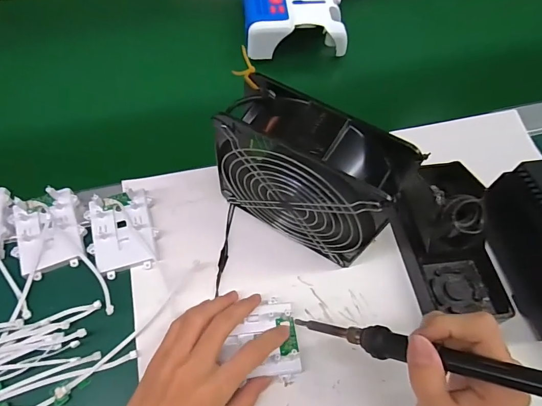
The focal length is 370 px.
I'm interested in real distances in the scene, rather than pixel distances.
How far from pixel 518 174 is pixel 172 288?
13.18 inches

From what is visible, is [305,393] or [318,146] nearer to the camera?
[318,146]

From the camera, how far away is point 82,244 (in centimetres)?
36.0

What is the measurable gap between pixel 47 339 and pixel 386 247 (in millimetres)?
334

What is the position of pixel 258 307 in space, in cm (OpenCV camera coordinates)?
(-1.3, 9.6, 34.3)

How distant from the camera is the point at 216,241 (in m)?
0.378

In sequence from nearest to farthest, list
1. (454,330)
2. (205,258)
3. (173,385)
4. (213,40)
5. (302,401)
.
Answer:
(454,330), (173,385), (302,401), (205,258), (213,40)

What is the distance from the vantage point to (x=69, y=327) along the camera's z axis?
1.061 feet

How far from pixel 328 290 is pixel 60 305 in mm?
259

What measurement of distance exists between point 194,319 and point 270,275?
0.322 ft

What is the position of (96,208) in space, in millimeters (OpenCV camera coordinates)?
(-182, 6, 373)

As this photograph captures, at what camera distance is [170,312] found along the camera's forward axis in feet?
1.108

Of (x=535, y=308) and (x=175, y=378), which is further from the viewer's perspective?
(x=535, y=308)

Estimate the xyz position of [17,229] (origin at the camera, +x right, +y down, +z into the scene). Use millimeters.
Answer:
(-259, 27, 359)

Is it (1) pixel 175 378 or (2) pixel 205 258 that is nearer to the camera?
(1) pixel 175 378

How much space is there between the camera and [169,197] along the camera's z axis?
40.2cm

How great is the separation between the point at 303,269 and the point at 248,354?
117mm

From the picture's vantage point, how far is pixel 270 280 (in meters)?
0.375

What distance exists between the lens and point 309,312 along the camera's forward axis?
36.0cm

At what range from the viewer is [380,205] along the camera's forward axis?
0.258 metres

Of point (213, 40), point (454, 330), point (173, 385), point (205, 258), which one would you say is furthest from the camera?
point (213, 40)

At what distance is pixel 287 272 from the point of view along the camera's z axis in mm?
380

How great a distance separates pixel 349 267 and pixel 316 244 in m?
0.053
